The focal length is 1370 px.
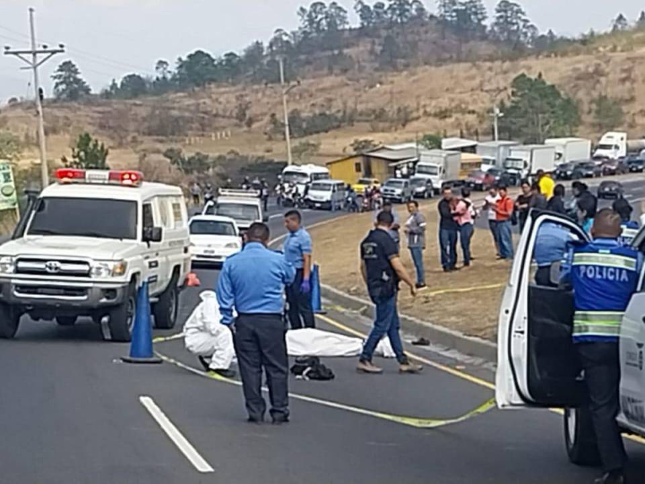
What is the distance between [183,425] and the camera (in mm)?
11461

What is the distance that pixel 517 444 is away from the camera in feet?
35.8

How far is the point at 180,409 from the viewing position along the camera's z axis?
40.8 ft

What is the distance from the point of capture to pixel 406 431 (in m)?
11.5

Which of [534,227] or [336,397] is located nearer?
[534,227]

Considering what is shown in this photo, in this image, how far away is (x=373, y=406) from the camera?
13.0m

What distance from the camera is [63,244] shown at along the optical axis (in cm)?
1858

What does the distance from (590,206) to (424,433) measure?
9543 mm

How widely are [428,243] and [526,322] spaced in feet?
97.6

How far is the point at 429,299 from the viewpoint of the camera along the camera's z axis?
77.7 ft

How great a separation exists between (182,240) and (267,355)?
10743 mm

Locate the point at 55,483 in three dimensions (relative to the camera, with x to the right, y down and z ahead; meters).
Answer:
(-1.74, 1.57, 8.91)

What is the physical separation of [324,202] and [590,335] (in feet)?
212

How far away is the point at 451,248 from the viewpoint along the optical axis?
90.8 feet

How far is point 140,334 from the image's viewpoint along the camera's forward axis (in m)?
16.1

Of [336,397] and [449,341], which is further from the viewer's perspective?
[449,341]

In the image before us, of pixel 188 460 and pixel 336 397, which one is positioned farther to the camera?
pixel 336 397

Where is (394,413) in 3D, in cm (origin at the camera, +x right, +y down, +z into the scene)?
(66, 158, 1259)

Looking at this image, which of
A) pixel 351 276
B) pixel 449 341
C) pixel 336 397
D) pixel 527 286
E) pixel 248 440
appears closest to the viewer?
pixel 527 286

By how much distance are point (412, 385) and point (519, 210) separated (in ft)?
49.7

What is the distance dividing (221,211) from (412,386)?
29217mm

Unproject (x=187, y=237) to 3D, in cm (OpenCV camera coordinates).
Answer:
(-223, -7, 2261)

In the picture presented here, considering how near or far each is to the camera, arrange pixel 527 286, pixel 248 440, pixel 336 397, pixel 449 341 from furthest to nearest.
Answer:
pixel 449 341, pixel 336 397, pixel 248 440, pixel 527 286
